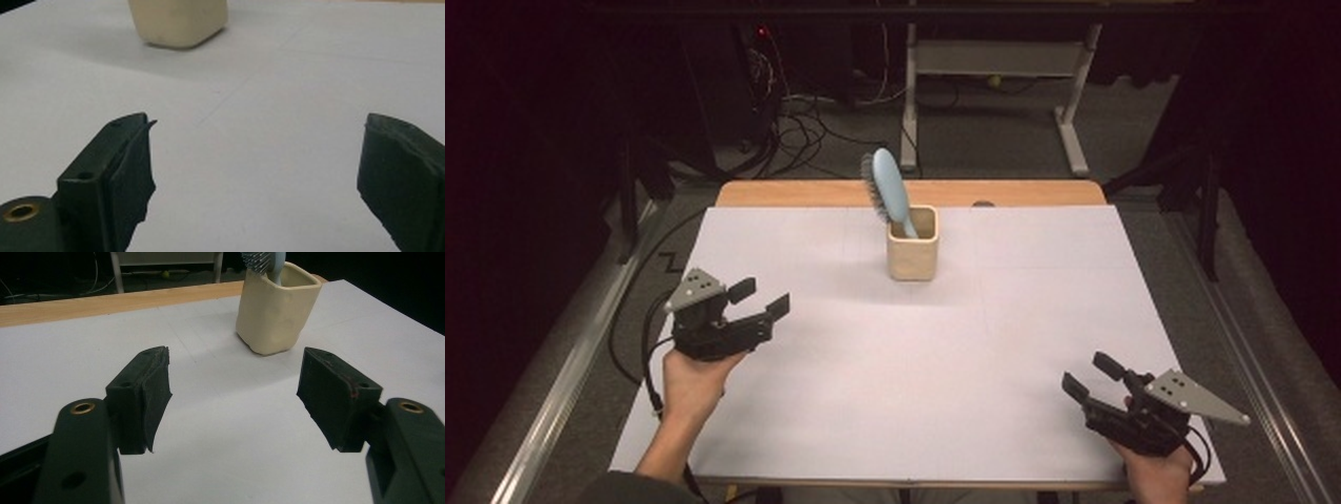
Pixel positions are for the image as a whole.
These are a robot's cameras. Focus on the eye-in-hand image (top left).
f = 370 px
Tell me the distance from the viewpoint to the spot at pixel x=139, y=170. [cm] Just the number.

9.2

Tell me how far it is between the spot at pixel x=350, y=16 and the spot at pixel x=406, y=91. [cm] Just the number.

16.3

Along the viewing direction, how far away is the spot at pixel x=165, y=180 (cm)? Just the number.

21.2

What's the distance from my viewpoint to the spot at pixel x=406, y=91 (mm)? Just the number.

251

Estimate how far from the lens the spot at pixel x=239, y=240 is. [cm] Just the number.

17.0

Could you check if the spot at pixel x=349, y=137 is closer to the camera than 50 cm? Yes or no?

Yes

